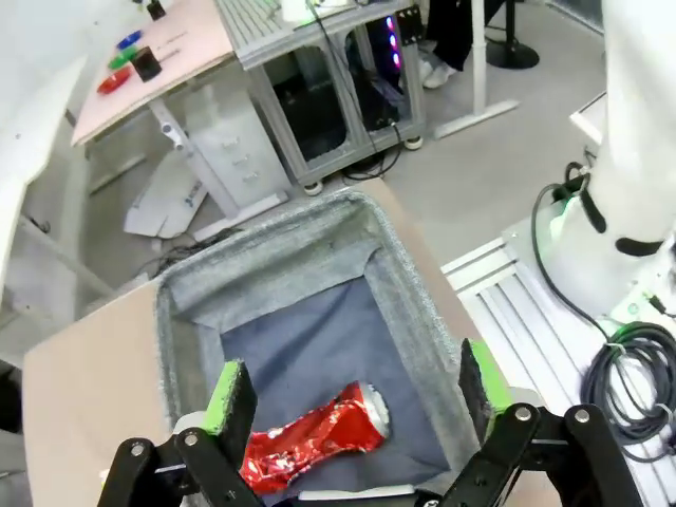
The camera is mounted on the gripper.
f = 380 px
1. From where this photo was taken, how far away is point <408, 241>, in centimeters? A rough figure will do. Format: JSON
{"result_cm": 40}
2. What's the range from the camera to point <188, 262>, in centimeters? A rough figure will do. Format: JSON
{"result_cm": 34}
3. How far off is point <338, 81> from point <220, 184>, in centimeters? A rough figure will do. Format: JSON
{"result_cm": 62}
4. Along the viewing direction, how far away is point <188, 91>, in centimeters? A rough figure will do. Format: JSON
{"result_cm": 158}
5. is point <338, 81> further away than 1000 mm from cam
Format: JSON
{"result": true}
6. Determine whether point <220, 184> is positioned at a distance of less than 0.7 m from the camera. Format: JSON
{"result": false}
